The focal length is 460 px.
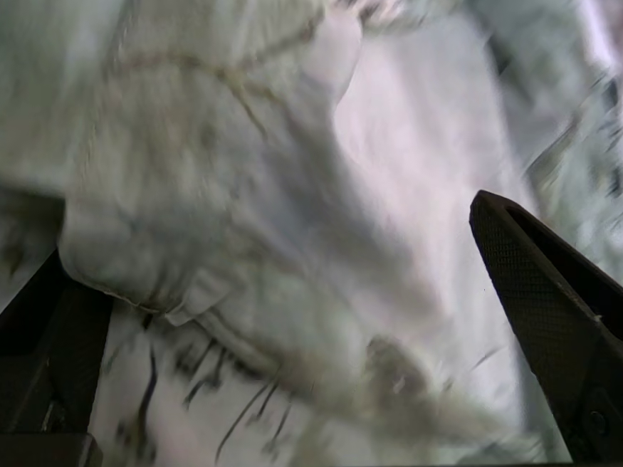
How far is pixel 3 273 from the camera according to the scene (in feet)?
0.304

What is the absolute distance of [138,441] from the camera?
10.2 cm

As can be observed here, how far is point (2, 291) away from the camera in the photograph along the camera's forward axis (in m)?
0.092

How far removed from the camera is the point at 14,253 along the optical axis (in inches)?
3.71

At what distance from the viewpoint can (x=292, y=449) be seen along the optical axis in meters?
0.126
